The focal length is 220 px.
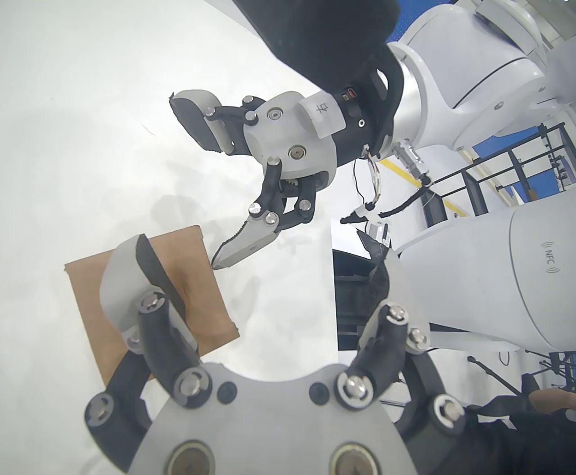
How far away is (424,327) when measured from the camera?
0.266 feet

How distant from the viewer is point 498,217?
0.996 ft

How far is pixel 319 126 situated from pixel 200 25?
0.40m

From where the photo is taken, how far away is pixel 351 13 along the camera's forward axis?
0.176 feet

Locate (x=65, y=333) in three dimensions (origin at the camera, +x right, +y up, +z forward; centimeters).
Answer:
(-17.0, -7.4, 16.2)

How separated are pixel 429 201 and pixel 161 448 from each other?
8.333 ft

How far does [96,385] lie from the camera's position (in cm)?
16.4

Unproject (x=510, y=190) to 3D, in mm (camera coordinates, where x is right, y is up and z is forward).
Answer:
(4157, 909, 3501)

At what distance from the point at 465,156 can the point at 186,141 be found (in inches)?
180.66

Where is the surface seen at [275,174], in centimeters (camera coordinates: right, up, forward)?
(0.0, 4.3, 13.8)

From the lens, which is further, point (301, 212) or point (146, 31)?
point (146, 31)

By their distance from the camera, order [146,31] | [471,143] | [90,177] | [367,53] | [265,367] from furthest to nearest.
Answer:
[146,31] > [265,367] > [90,177] > [471,143] > [367,53]

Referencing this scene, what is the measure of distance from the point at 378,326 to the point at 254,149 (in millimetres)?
144

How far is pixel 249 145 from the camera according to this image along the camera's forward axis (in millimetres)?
171

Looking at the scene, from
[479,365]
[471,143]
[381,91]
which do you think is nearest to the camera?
[381,91]

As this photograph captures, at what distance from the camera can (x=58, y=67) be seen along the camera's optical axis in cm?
20.7

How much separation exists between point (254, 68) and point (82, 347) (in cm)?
48.3

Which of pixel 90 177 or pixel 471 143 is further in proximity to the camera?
pixel 90 177

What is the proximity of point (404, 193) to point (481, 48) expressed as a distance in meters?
2.09

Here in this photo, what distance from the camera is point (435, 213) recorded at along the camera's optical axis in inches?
79.59

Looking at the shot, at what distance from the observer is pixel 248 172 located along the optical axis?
31.5 centimetres

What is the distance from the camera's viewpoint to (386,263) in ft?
0.35

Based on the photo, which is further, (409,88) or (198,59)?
(198,59)
